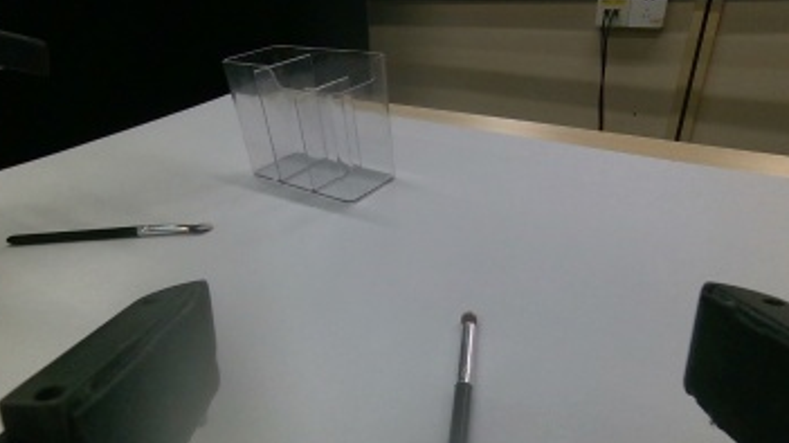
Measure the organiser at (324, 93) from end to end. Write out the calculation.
True span: about 12.7 cm
Edges: (302, 47), (316, 193)
Span in the image = sqrt((316 - 302)^2 + (193 - 47)^2) = 147 px
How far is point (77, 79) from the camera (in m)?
0.809
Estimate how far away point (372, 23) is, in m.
1.693
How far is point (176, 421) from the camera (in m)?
0.075
